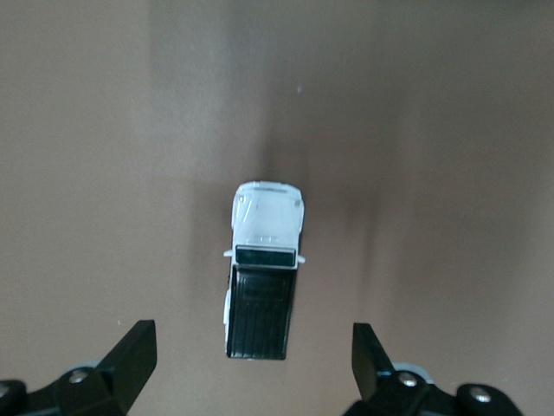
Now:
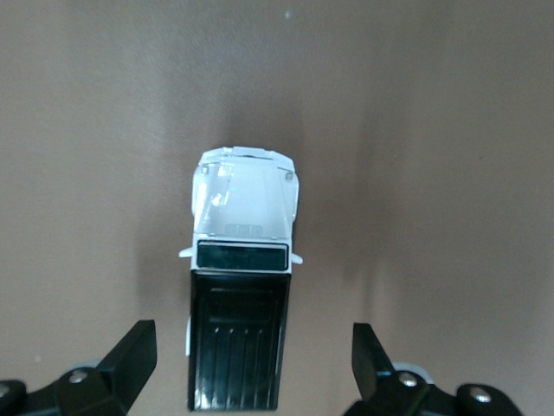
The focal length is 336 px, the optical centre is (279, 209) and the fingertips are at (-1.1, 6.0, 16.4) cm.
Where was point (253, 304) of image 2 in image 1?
[274, 288]
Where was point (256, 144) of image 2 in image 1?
[276, 176]
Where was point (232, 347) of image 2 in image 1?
[257, 317]
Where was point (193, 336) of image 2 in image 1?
[232, 308]
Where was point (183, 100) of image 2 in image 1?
[226, 148]
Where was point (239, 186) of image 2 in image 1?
[263, 210]
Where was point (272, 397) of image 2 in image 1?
[282, 350]
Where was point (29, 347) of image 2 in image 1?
[112, 314]
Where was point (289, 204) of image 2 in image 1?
[297, 222]
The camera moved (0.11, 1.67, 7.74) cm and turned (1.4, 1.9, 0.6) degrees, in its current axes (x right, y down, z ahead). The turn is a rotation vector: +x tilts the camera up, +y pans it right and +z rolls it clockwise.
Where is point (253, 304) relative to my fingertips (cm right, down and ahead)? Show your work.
Match in image 1: (274, 288)
Lens distortion: small
With the camera's turn undone = (274, 288) rotated by (-1.4, -1.9, -0.6) degrees = (264, 297)
Disparity in x = 264 - 253 = 11 px
Pixels from centre = 264 - 279 = -15 px
Depth = (focal length * move right - pixels from centre * move ahead) / disparity = (336 * 0.11 - (-15) * 7.74) / 11 = (36.96 - (-116.1)) / 11 = 153.06 / 11 = 13.9 cm
Right of the camera = (x - centre x) * depth / focal length = (253 - 279) * 13.9 / 336 = -1.1 cm
Down from the camera = (y - centre y) * depth / focal length = (304 - 209) * 13.9 / 336 = 3.9 cm
From the fingertips = (right, down, depth) - fingertips = (-1.1, 3.9, 13.9) - (-1.1, 6.0, 16.4) = (0.0, -2.1, -2.5) cm
Between the fingers? no
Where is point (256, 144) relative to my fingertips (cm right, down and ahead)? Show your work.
Match in image 1: (276, 176)
Lens distortion: small
With the camera's turn undone = (276, 176) rotated by (-1.4, -1.9, -0.6) degrees = (265, 184)
Disparity in y = 184 - 144 = 40 px
Pixels from centre = 184 - 209 = -25 px
Depth = (focal length * move down - pixels from centre * move ahead) / disparity = (336 * 1.67 - (-25) * 7.74) / 40 = (561.12 - (-193.5)) / 40 = 754.62 / 40 = 18.9 cm
Right of the camera = (x - centre x) * depth / focal length = (256 - 279) * 18.9 / 336 = -1.3 cm
Down from the camera = (y - centre y) * depth / focal length = (144 - 209) * 18.9 / 336 = -3.7 cm
From the fingertips = (right, down, depth) - fingertips = (-1.3, -3.7, 18.9) - (-1.1, 6.0, 16.4) = (-0.2, -9.7, 2.5) cm
Between the fingers? no
